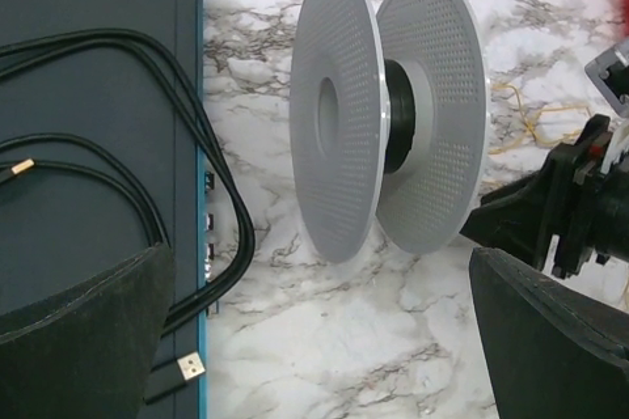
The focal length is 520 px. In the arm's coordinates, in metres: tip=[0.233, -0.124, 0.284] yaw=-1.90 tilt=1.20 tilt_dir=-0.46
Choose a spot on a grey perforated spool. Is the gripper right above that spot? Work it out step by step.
Grey perforated spool: pixel (426, 17)
Going straight down, the gripper lands at: (225, 323)
Gap right in the picture ≈ 0.099 m
Gap up in the picture ≈ 0.187 m
Picture right, in the arm's axes = (cos(yaw), sin(yaw)) = (cos(-1.90), sin(-1.90)) = (-0.323, -0.946)
Picture up, in the arm's axes = (-sin(yaw), cos(yaw)) = (0.946, -0.323)
Move = gap right × picture right + gap up × picture up = 0.099 × (-0.323, -0.946) + 0.187 × (0.946, -0.323) = (0.145, -0.154) m
New position = tip + move = (0.233, -0.124) + (0.145, -0.154) = (0.378, -0.278) m
Length of the move = √(0.145² + (-0.154)²) = 0.212 m
Lined up (within 0.02 m)? 0.212 ≥ 0.02, so no
